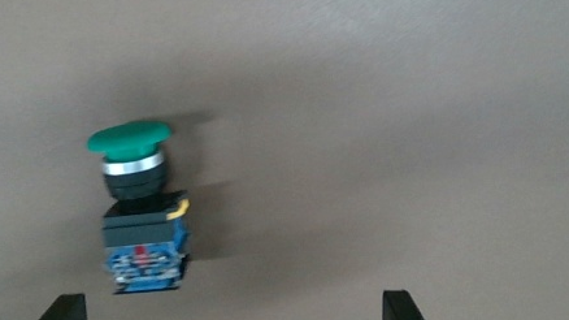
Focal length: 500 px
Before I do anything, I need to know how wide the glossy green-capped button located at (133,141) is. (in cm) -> 2.0 cm.
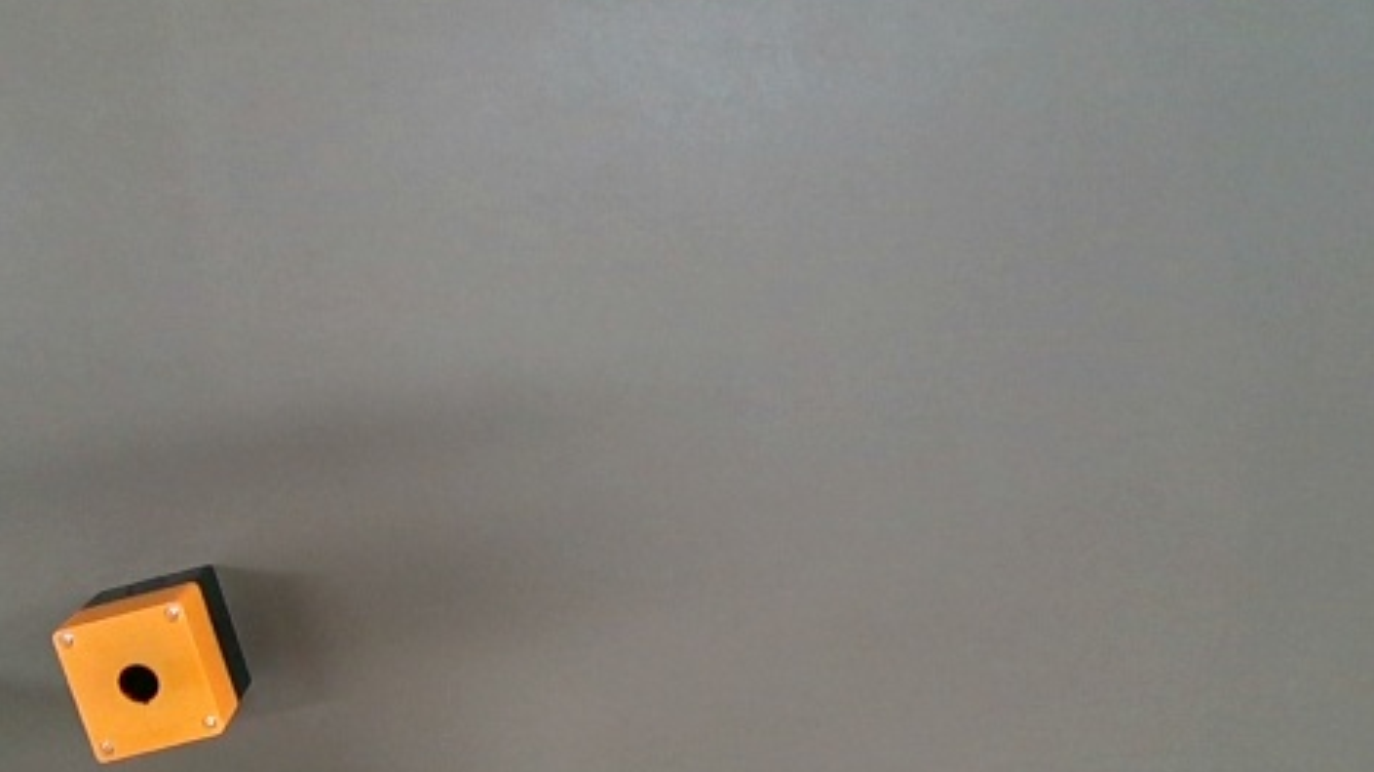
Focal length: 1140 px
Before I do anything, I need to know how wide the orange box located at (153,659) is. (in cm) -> 8.9 cm.
